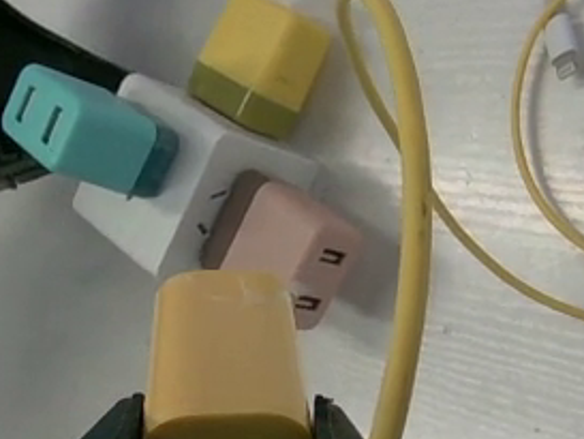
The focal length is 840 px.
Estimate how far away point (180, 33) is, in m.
0.380
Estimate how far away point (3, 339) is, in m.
0.454
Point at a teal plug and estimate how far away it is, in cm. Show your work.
Pixel: (69, 123)
Edge pixels: (8, 104), (171, 164)
Apparent size = √((171 − 8)² + (164 − 104)²) = 174 px
Physical size ≈ 5.8 cm
Depth = focal length × physical size ÷ apparent size = 840 × 5.8 ÷ 174 = 28.0 cm
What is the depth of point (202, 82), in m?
0.322
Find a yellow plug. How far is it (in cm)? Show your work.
Pixel: (227, 418)
Edge pixels: (146, 433), (309, 433)
Apparent size = 309 − 146 = 163 px
Physical size ≈ 2.4 cm
Depth = focal length × physical size ÷ apparent size = 840 × 2.4 ÷ 163 = 12.4 cm
